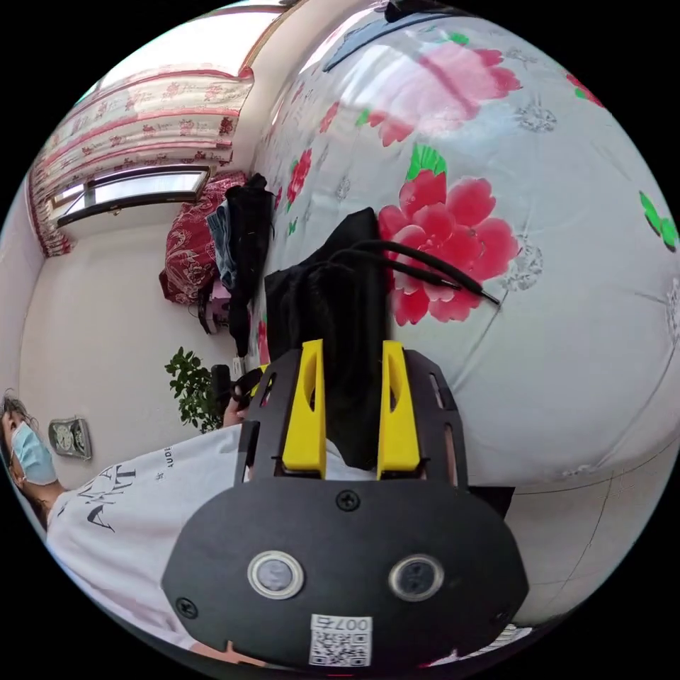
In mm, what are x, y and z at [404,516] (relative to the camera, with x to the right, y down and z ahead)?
(17, 44, 40)

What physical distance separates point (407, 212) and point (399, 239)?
2.7cm

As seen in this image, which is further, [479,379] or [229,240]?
[229,240]

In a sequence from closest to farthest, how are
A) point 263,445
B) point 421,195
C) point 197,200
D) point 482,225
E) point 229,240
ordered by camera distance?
point 263,445
point 482,225
point 421,195
point 229,240
point 197,200

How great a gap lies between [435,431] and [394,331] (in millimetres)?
123

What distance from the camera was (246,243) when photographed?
0.569 m

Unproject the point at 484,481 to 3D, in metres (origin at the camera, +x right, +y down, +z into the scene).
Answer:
(0.106, 0.099, 0.104)

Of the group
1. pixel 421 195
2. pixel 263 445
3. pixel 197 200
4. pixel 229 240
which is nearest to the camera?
pixel 263 445

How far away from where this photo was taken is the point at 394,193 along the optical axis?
0.519ft

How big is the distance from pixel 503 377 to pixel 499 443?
46 millimetres

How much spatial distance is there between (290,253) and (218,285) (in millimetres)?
998

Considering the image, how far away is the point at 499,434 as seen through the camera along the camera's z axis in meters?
0.100

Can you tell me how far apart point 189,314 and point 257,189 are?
4.109ft

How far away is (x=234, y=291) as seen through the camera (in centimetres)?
73.2

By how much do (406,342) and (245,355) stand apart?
1.254 metres

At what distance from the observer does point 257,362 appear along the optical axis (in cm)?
88.1

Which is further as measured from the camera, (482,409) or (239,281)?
(239,281)

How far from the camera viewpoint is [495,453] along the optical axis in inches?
3.93

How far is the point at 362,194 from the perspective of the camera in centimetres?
19.8

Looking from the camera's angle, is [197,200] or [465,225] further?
[197,200]

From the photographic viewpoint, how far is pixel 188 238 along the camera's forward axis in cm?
101.0

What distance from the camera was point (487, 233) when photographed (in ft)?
0.320

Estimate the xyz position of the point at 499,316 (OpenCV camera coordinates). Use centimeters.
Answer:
(9.9, -2.0, 10.0)
